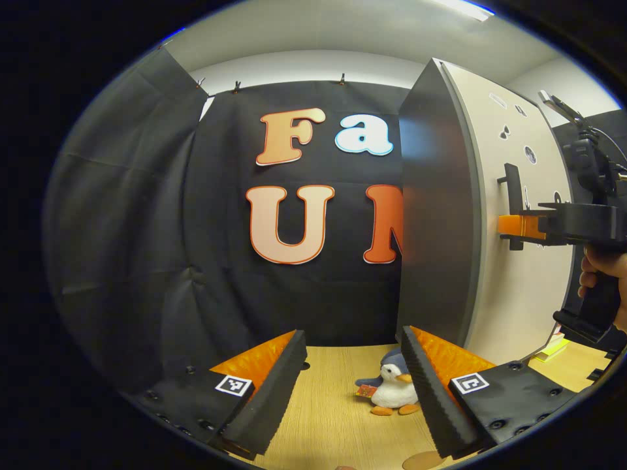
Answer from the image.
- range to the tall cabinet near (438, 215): 36.3 cm.
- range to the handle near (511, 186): 19.9 cm.
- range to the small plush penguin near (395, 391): 31.3 cm.
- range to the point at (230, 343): 73.5 cm.
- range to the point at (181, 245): 66.8 cm.
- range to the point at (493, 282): 23.1 cm.
